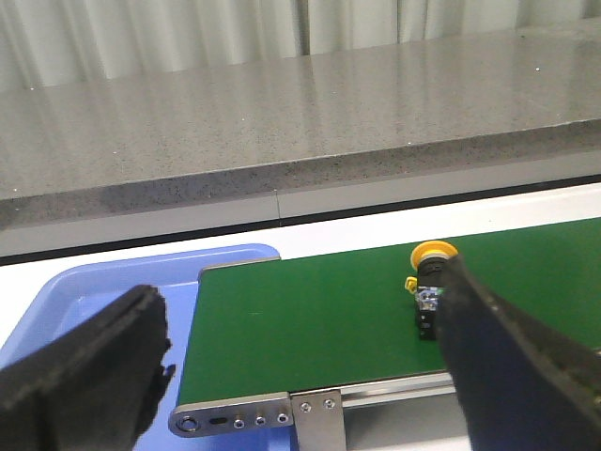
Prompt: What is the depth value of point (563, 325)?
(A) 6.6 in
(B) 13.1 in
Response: (B)

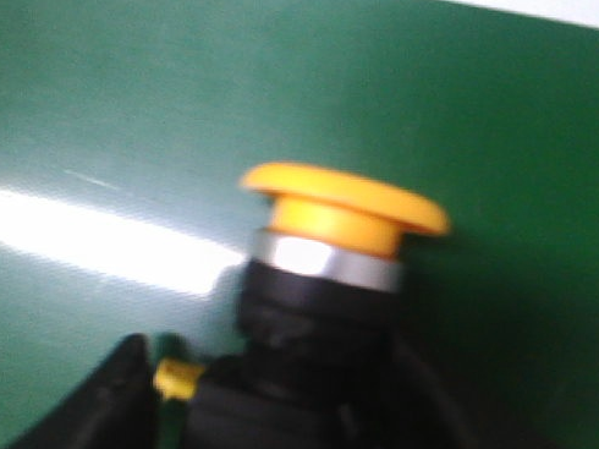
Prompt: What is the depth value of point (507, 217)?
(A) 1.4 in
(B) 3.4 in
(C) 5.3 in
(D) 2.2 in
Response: (C)

